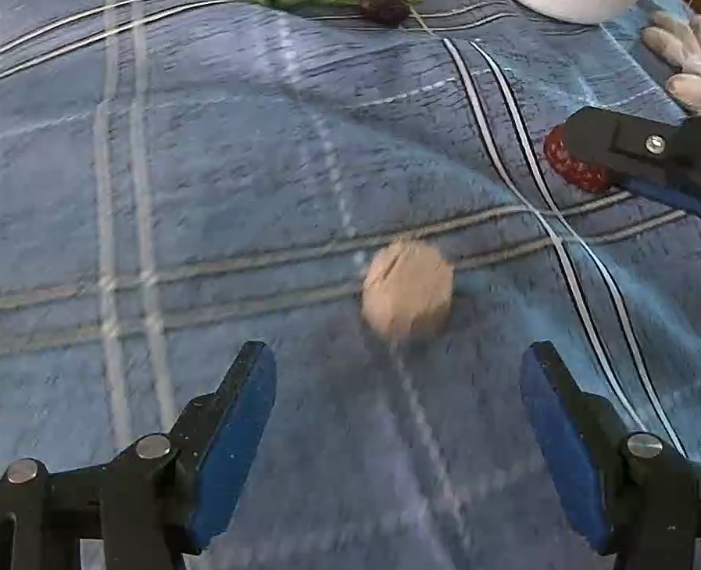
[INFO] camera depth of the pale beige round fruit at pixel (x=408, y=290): 5 inches.
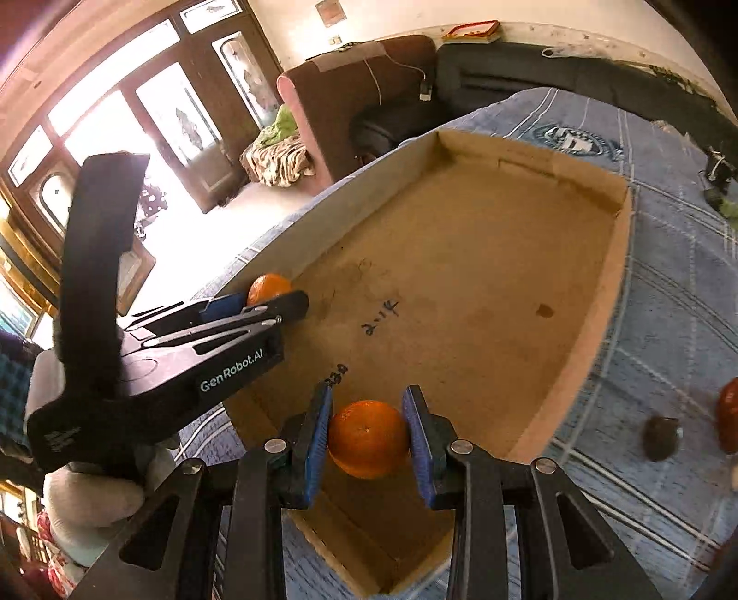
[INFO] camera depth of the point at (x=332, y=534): 4 inches.
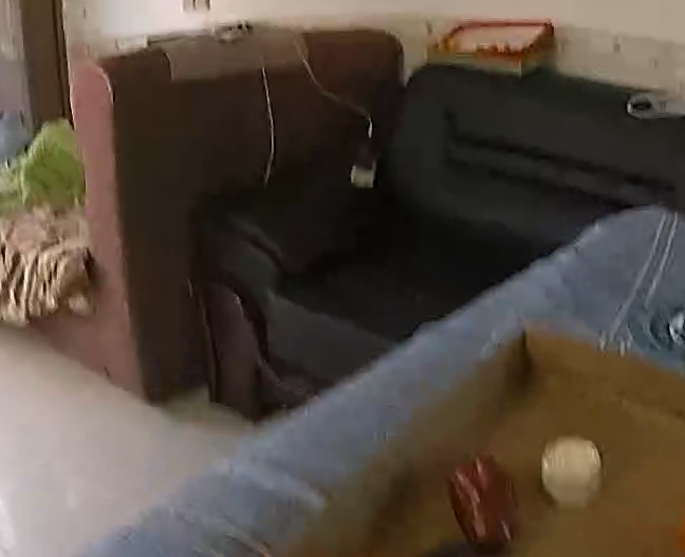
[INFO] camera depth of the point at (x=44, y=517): 51 inches.
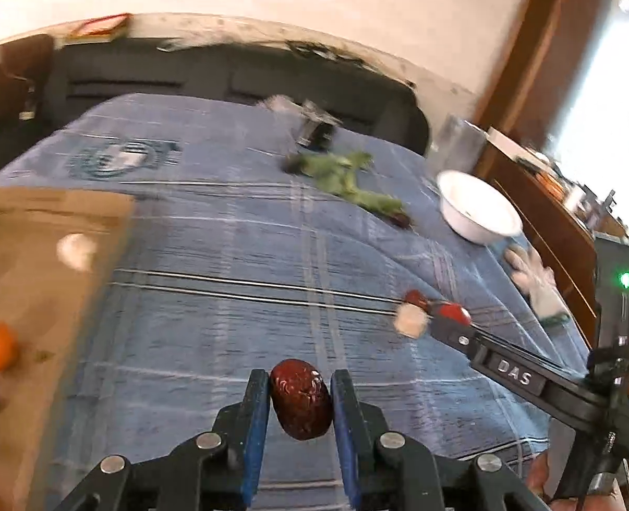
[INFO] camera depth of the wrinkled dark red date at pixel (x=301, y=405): 4 inches.
